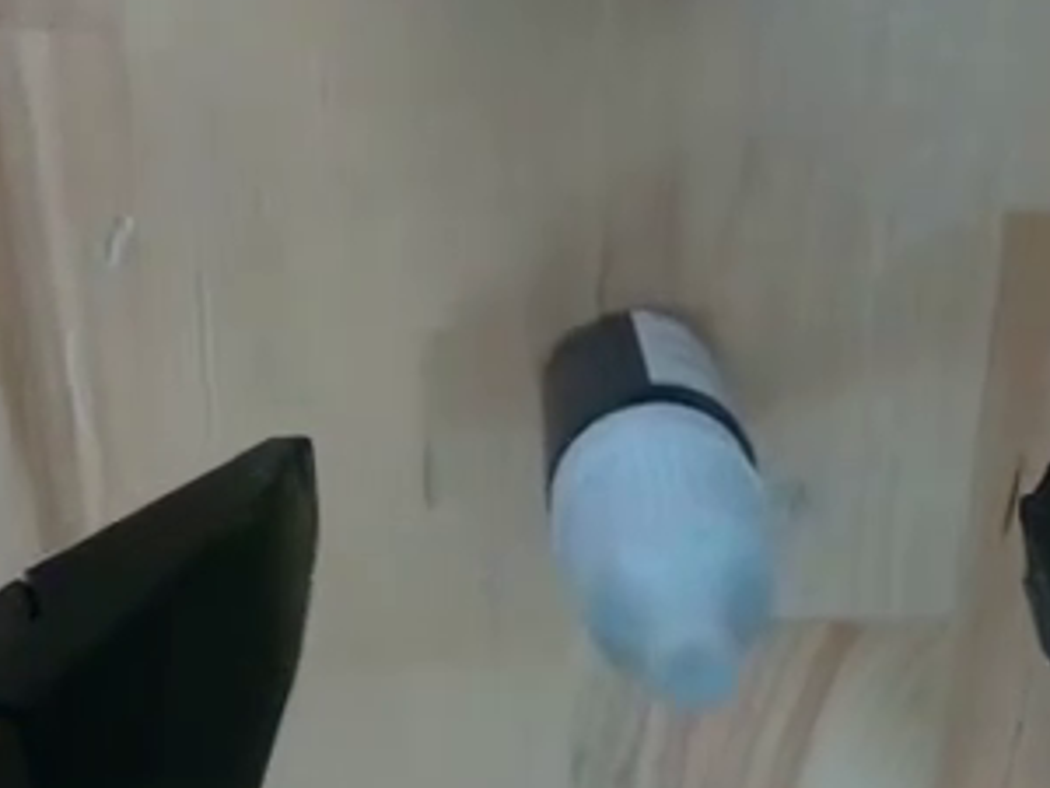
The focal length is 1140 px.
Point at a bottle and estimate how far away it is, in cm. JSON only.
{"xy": [659, 520], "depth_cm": 8.3}
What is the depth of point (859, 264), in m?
0.117
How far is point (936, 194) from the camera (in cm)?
11.5
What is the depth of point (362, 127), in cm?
11.0
